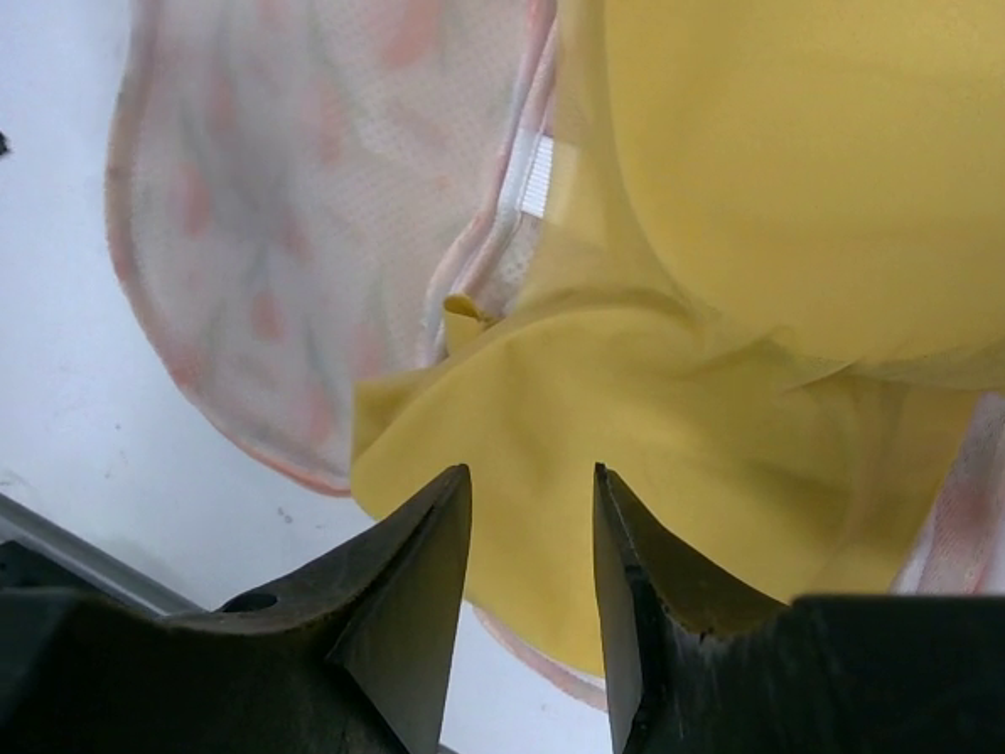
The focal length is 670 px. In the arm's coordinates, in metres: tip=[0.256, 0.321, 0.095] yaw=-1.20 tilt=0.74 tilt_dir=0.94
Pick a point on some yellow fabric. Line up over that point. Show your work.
Yellow fabric: pixel (806, 245)
Spot straight below the gripper: (598, 434)
Gap right in the picture ~ 0.051 m
Gap up in the picture ~ 0.052 m
Picture right, in the arm's axes = (cos(yaw), sin(yaw)) = (cos(-1.20), sin(-1.20)) = (0.362, -0.932)
Picture up, in the arm's axes = (-sin(yaw), cos(yaw)) = (0.932, 0.362)
Move = gap right * picture right + gap up * picture up = 0.051 * (0.362, -0.932) + 0.052 * (0.932, 0.362) = (0.067, -0.029) m
Target = tip + move = (0.256, 0.321) + (0.067, -0.029) = (0.323, 0.292) m
Distance to move = sqrt(0.067**2 + (-0.029)**2) = 0.073 m
Lined up to begin with (within 0.02 m)? 0.073 >= 0.02, so no
